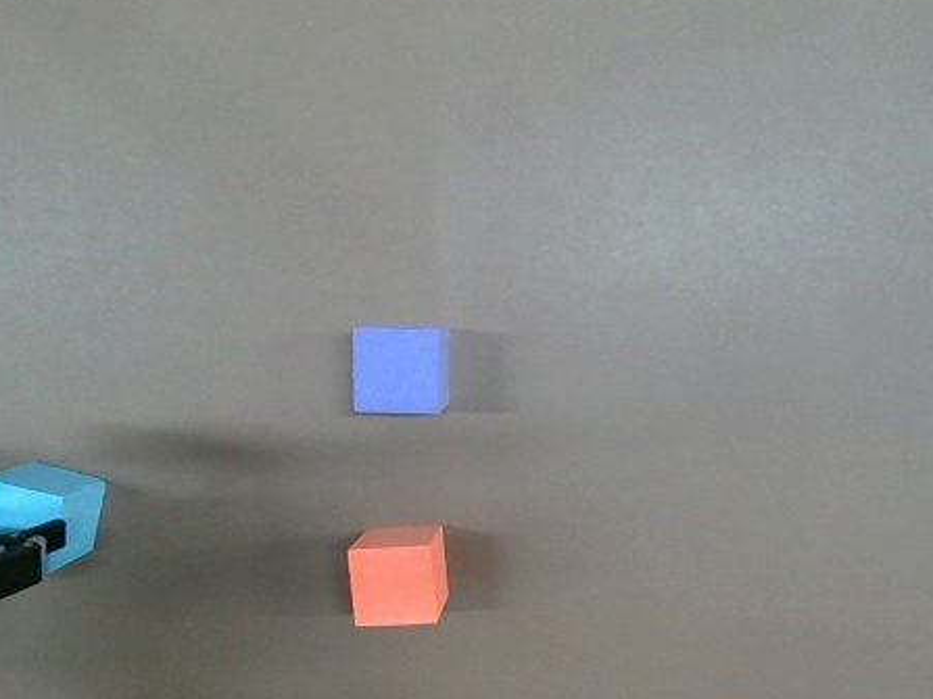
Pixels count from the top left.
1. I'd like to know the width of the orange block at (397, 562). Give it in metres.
0.070 meters
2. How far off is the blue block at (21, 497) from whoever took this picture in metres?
0.587 meters
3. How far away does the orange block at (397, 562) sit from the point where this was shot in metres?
0.600 meters
